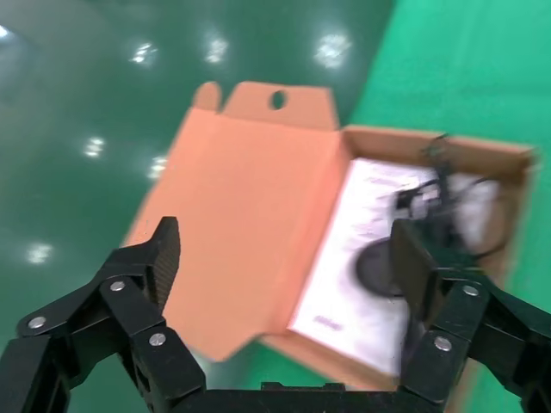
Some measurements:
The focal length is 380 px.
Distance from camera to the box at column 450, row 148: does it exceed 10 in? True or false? true
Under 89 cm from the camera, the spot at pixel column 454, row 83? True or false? true
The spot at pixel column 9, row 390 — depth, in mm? ~75 mm
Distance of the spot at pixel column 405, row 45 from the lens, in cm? ~44.2 cm
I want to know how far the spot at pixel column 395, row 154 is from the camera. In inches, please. ~15.4 in
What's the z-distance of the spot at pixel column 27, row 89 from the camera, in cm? ~84.7 cm
